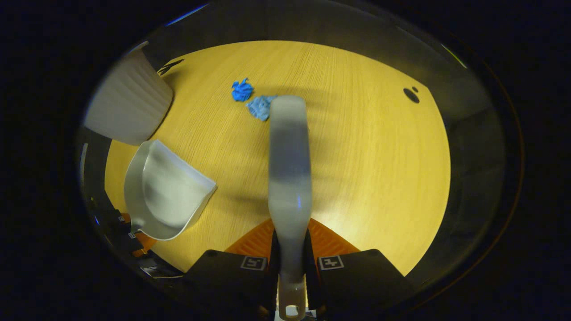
I'd like to know the distance between the grey broom at (x=289, y=156) and the dustpan at (x=167, y=191). I need it in centimeters. Round it.

Measured point to point, the grey broom at (x=289, y=156) and the dustpan at (x=167, y=191) are 23 centimetres apart.

Any idea how far the point at (x=267, y=126) is from the point at (x=320, y=125), in centimeters? Round it.

The direct distance between the point at (x=267, y=126) and the point at (x=320, y=125) works out to 8 centimetres.

The dustpan at (x=167, y=191) or the grey broom at (x=289, y=156): which one is nearer the camera?

Of the grey broom at (x=289, y=156) and the dustpan at (x=167, y=191), the one nearer the lens is the grey broom.

